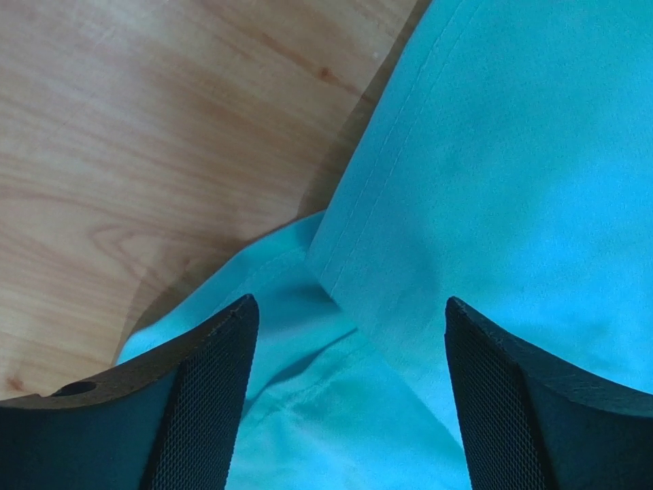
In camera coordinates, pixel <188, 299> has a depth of 6.5 inches.
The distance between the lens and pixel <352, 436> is 8.4 inches.
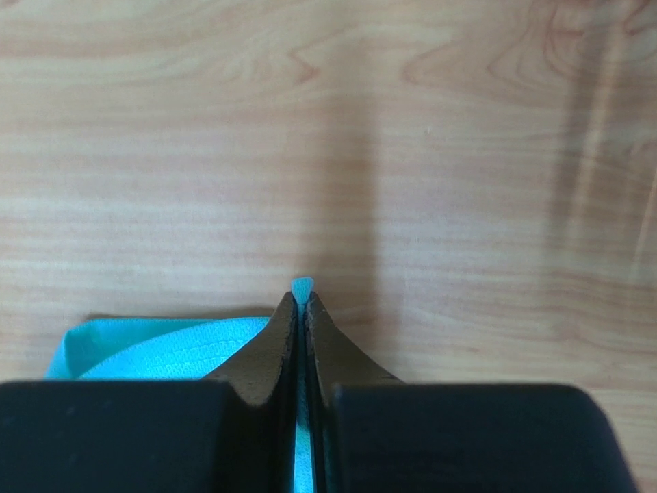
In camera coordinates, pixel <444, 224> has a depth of 5.7 inches.
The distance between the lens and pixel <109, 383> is 1.3 inches.
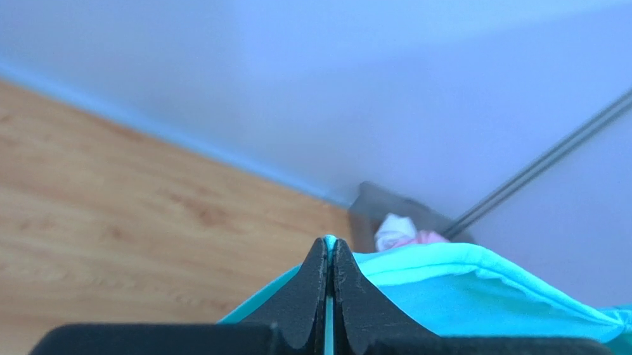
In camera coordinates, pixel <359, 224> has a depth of 38.8 inches.
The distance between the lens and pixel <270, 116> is 33.2 inches.
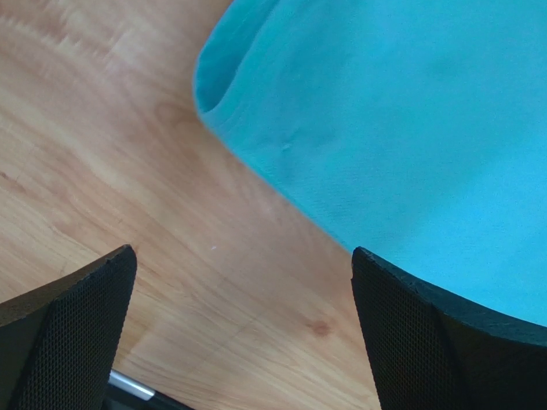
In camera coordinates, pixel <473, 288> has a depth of 10.0 inches.
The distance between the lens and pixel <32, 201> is 7.5 inches.
